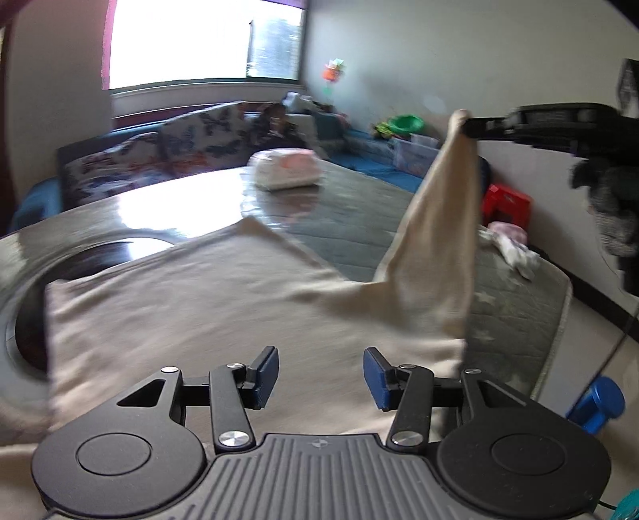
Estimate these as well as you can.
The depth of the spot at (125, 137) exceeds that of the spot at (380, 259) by 102.4 centimetres.
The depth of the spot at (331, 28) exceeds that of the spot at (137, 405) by 214.3 centimetres.
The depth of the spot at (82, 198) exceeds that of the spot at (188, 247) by 81.0 centimetres.
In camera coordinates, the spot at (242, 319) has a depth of 23.9 centimetres.
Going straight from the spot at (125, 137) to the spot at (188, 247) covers 170.1 centimetres.
